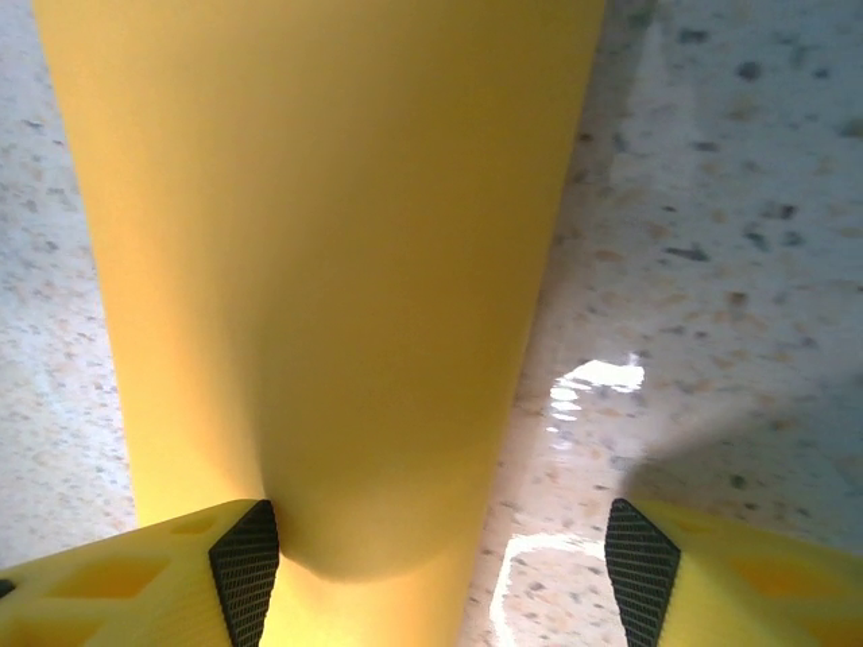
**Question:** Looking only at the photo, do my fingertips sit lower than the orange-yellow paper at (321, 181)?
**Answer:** yes

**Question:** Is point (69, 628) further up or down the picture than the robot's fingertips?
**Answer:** down

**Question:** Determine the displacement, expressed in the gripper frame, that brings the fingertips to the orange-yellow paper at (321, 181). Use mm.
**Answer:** 18 millimetres to the left, 57 millimetres up, 11 millimetres forward

